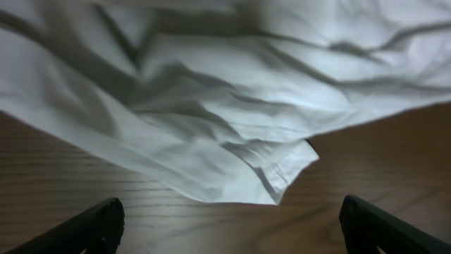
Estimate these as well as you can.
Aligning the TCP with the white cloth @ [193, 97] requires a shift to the left.
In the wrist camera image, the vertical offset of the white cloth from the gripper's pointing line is 2 cm up.
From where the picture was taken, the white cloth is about 15 cm away.
